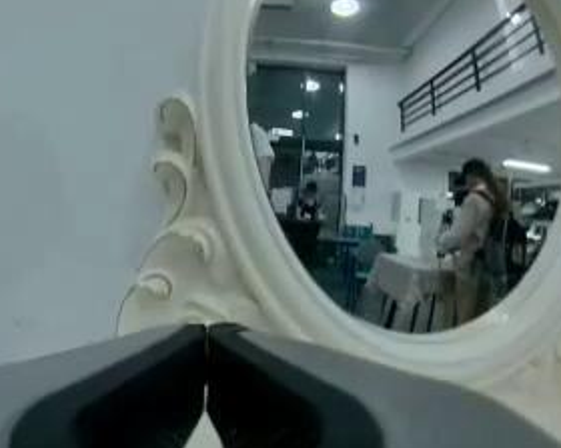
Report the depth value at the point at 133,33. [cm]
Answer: 30.0 cm.
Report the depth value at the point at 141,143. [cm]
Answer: 31.2 cm.
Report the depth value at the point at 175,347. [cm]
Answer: 9.2 cm.
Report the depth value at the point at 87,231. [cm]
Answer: 31.4 cm.
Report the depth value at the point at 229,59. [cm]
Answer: 26.3 cm.
